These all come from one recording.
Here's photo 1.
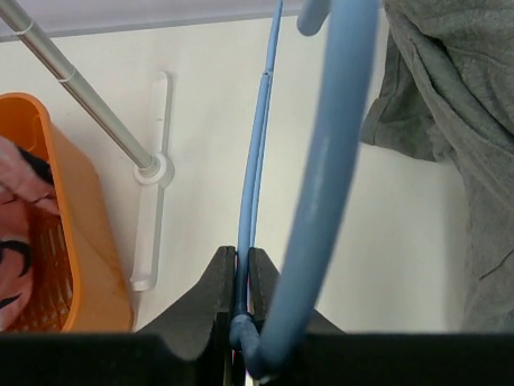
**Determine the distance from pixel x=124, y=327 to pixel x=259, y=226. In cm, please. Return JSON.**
{"estimate_cm": 22.6}

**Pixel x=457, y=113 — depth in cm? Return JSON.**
{"estimate_cm": 27.3}

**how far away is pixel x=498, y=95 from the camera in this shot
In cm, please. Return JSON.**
{"estimate_cm": 23.9}

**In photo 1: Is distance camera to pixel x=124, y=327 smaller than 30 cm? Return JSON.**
{"estimate": false}

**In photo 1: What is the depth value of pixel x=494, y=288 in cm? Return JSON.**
{"estimate_cm": 29.8}

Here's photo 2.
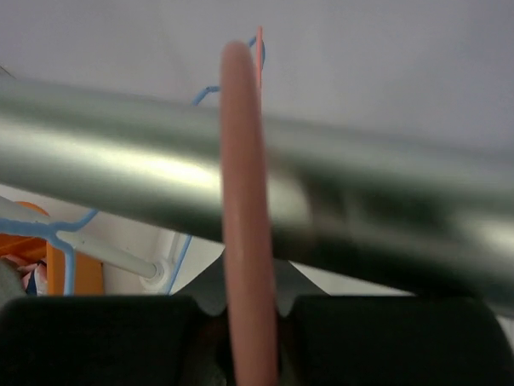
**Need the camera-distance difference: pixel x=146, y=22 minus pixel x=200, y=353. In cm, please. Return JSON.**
{"estimate_cm": 45.0}

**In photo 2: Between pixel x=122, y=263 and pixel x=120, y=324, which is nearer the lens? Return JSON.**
{"estimate": "pixel x=120, y=324"}

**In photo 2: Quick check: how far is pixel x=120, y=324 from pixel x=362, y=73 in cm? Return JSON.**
{"estimate_cm": 50.7}

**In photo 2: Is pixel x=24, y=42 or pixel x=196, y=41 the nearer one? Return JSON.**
{"estimate": "pixel x=196, y=41"}

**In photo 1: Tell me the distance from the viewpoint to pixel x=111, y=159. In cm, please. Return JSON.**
{"estimate_cm": 72.1}

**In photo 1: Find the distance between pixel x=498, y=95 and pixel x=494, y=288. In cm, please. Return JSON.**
{"estimate_cm": 13.5}

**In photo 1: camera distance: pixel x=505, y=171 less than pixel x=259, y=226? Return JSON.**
{"estimate": true}

